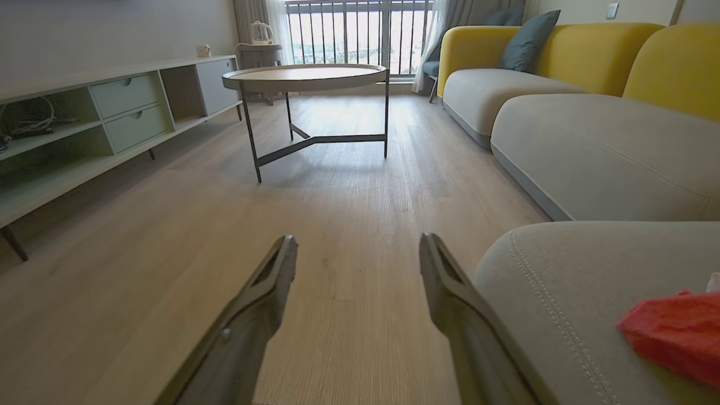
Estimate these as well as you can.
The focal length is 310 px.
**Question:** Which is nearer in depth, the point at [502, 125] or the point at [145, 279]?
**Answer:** the point at [145, 279]

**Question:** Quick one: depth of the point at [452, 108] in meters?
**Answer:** 2.16 m

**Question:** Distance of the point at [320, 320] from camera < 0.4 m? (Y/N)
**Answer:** N

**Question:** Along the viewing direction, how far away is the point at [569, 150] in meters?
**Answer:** 0.90 m

